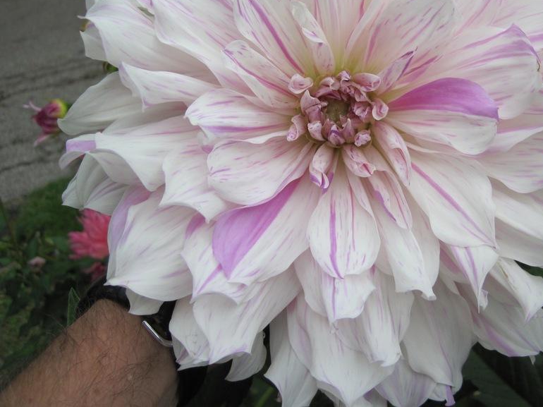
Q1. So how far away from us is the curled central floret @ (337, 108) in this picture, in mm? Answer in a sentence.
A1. The distance between the lens and the curled central floret @ (337, 108) is 451mm.

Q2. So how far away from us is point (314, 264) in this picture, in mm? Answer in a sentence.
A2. The distance between the lens and point (314, 264) is 408mm.

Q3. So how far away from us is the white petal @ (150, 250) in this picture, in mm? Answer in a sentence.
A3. The distance between the lens and the white petal @ (150, 250) is 396mm.

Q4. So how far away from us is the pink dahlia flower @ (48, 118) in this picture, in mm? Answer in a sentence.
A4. The distance between the lens and the pink dahlia flower @ (48, 118) is 732mm.

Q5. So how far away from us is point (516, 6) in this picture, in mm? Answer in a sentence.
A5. The distance between the lens and point (516, 6) is 418mm.

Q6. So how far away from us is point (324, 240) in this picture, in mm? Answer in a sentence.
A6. The distance between the lens and point (324, 240) is 405mm.

